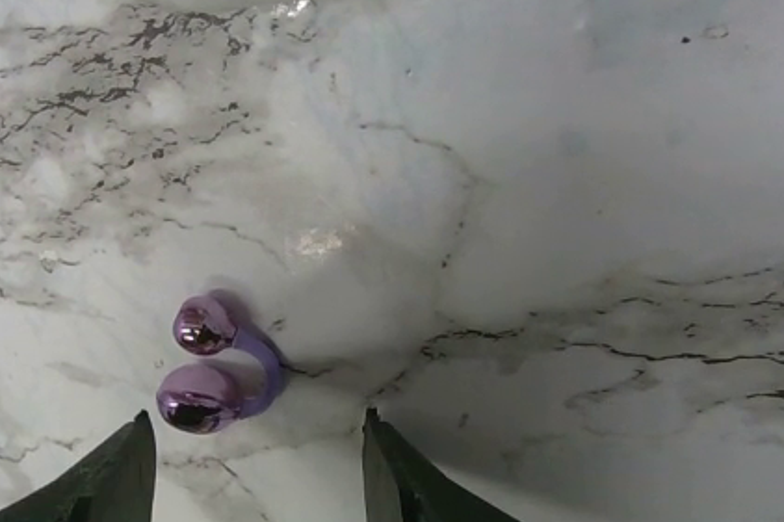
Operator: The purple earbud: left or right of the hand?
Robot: left
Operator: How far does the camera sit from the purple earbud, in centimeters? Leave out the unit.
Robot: 15.5
